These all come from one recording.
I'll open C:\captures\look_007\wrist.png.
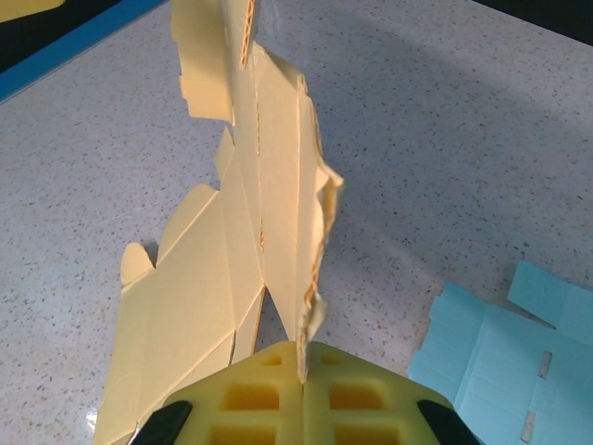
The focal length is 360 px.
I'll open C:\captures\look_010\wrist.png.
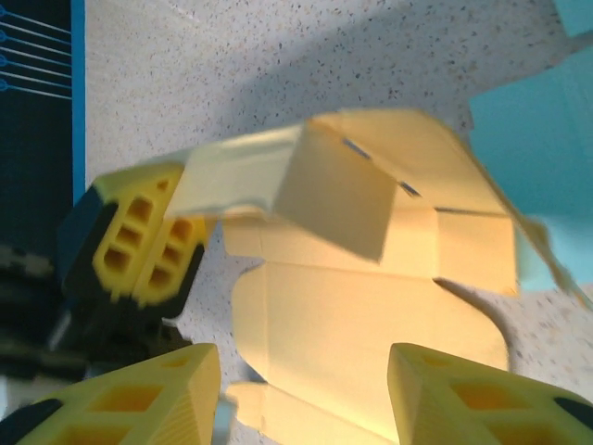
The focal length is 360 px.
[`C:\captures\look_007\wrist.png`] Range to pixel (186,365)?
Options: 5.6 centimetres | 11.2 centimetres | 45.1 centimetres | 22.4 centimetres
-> 22.4 centimetres
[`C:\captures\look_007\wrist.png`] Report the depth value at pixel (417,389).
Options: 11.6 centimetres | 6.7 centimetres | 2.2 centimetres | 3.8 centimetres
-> 6.7 centimetres
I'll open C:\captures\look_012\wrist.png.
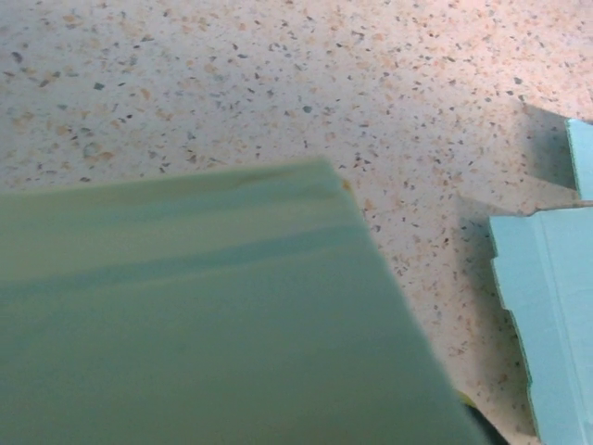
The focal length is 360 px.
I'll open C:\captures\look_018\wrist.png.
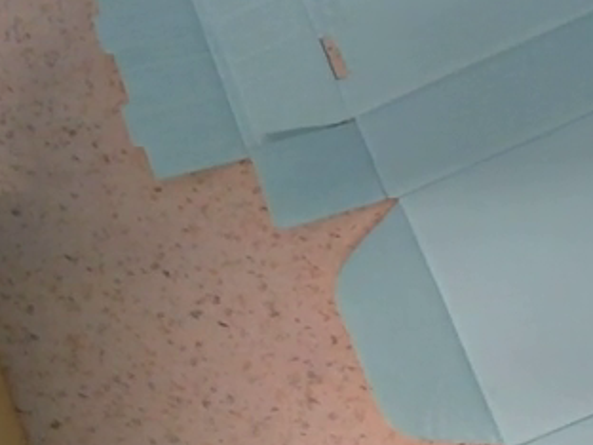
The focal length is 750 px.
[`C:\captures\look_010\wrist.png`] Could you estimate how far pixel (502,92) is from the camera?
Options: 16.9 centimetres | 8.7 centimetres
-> 16.9 centimetres
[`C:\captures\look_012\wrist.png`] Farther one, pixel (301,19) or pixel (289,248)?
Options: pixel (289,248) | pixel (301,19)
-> pixel (301,19)
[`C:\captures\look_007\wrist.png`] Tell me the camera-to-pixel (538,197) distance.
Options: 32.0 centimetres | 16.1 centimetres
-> 32.0 centimetres
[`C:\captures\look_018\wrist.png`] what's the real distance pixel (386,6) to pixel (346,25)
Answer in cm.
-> 1.8 centimetres
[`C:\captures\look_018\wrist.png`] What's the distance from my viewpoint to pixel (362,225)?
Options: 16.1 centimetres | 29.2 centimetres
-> 29.2 centimetres
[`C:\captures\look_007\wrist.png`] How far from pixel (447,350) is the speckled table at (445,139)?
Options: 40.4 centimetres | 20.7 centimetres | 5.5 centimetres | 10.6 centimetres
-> 20.7 centimetres
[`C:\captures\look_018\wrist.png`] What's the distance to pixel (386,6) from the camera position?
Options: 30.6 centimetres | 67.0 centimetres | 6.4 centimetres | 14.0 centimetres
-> 30.6 centimetres
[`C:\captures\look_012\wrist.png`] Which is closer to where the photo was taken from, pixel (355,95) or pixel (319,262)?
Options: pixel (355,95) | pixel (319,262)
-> pixel (319,262)
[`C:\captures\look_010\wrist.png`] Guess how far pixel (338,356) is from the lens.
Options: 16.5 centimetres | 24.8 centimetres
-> 24.8 centimetres
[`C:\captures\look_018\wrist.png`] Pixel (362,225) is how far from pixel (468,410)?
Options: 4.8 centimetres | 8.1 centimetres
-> 8.1 centimetres
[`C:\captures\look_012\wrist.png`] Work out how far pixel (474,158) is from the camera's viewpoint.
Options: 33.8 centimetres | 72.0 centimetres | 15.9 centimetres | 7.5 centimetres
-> 15.9 centimetres
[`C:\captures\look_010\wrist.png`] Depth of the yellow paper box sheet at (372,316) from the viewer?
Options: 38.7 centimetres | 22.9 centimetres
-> 22.9 centimetres
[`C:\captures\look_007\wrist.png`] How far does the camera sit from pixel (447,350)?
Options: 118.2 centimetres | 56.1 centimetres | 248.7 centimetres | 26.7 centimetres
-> 26.7 centimetres
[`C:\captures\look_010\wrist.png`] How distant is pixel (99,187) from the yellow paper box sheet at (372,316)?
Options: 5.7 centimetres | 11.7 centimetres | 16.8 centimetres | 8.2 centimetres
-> 16.8 centimetres
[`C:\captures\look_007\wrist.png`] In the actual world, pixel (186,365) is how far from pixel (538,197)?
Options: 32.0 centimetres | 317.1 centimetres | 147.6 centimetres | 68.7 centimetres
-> 32.0 centimetres
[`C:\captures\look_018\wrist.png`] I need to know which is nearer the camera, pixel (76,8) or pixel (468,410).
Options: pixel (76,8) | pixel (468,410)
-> pixel (468,410)
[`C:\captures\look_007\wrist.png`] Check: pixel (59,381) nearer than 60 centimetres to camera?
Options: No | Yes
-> Yes
